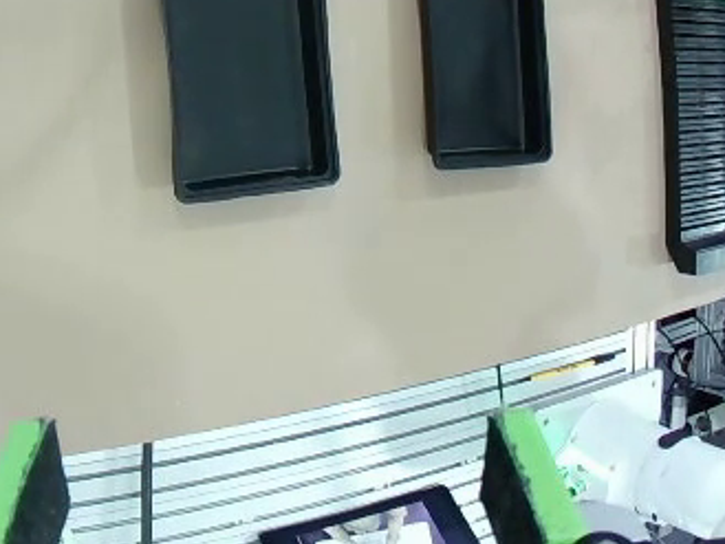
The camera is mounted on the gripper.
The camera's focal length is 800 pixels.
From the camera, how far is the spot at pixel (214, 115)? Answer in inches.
Looks like 24.1 inches.
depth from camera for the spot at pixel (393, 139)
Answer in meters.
Roughly 0.693 meters from the viewpoint.
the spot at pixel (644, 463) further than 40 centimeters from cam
Yes
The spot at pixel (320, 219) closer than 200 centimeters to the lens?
Yes
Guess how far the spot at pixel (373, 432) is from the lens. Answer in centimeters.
90.1 centimeters from the camera.
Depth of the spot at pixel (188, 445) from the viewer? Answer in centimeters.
It's roughly 80.1 centimeters from the lens.
